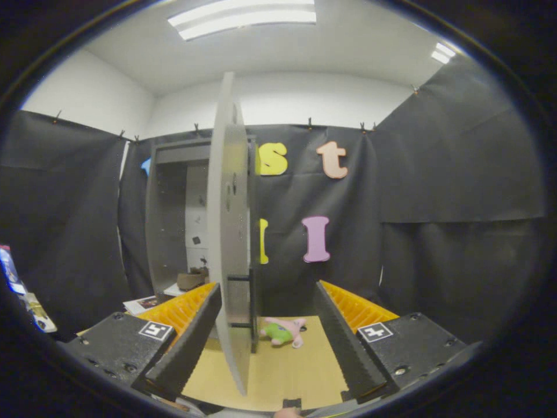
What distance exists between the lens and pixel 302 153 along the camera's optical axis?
3.729ft

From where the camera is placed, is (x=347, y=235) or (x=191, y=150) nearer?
(x=191, y=150)

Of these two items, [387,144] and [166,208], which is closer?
[166,208]

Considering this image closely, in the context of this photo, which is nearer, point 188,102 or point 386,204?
point 386,204

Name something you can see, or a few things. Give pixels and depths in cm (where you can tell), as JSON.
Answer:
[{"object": "grey shoe cabinet", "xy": [168, 220], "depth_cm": 69.4}, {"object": "brown shoe", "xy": [191, 280], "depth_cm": 62.9}, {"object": "wooden table", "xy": [295, 371]}, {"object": "cabinet door", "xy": [231, 232]}]

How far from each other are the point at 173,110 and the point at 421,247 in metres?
2.240

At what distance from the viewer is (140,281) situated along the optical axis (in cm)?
105.6

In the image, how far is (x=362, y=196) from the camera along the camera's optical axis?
1.094m

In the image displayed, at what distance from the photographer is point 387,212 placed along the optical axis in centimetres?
99.2

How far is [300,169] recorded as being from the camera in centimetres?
111.9

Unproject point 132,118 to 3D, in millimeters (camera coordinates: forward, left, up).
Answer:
(1149, 1302, 983)

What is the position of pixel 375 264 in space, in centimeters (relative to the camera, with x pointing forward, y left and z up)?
(102.7, -61.0, -38.5)

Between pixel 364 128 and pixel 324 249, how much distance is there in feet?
3.319

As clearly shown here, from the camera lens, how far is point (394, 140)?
89.6 cm

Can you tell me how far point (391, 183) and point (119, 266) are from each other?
1.986 metres

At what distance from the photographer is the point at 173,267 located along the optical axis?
0.698 meters

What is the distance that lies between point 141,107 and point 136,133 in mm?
356

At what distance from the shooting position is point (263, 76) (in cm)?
138.5
